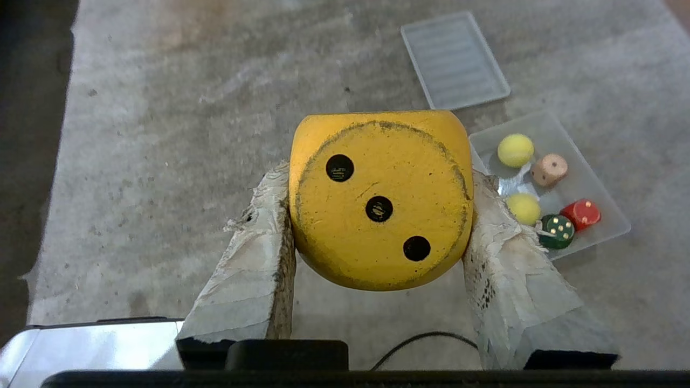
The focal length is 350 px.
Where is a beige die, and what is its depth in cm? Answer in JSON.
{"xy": [550, 168], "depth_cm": 64.1}
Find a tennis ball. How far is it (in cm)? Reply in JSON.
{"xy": [516, 147], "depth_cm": 65.6}
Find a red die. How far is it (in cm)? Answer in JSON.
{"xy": [580, 212], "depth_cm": 60.6}
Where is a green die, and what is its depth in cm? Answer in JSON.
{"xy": [557, 225], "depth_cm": 59.9}
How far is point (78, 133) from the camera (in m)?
0.846
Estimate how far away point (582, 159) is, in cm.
62.5
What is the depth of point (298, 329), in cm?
63.3
